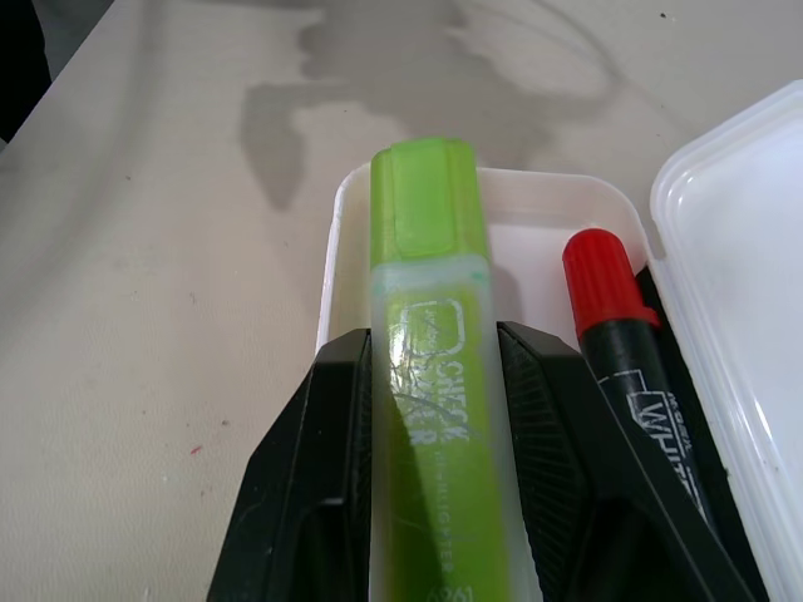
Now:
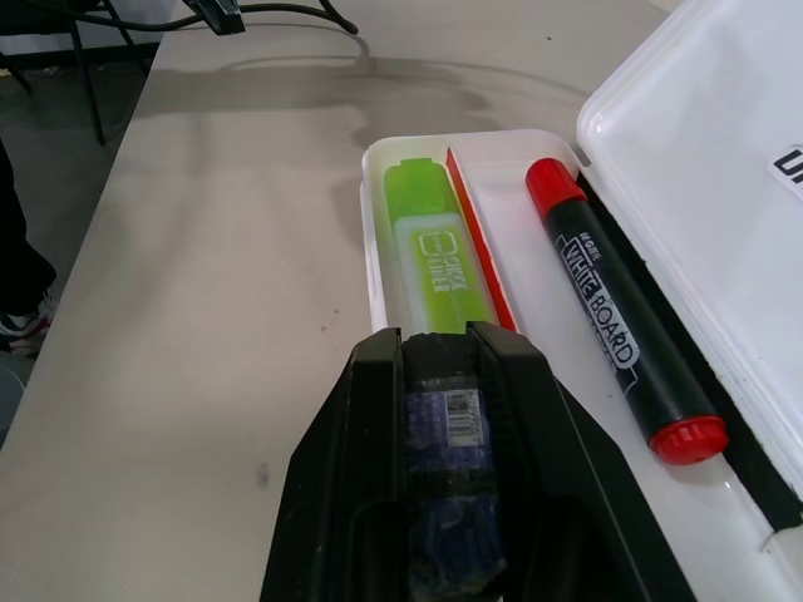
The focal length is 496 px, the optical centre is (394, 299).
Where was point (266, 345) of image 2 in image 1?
[105, 321]
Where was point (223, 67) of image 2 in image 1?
out of view
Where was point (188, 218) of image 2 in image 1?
[93, 142]
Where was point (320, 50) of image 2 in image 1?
out of view
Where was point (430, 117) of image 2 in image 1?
[429, 60]
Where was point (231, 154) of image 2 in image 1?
[175, 71]
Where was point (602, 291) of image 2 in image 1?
hidden
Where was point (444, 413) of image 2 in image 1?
moved
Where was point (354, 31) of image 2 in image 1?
out of view
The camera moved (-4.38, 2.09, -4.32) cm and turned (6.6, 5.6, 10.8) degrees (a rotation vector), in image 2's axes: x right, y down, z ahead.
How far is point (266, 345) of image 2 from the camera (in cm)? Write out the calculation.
Match in image 1: (105, 321)
Lens distortion: small
Corrected for the turn = (105, 321) rotated by (-6.6, -5.6, -10.8) degrees = (46, 445)
Parallax in x = 46 - 266 = -220 px
Pixels from centre = 46 - 394 = -348 px
Depth = (focal length * move right - pixels from centre * move ahead) / parallax = (496 * (-4.38) - (-348) * (-4.32)) / (-220) = (-2172.48 - 1503.36) / (-220) = -3675.84 / (-220) = 16.7 cm
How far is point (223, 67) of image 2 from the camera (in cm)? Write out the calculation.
Match in image 1: out of view, so can't triangulate
Estimated depth ≈ 31.0 cm
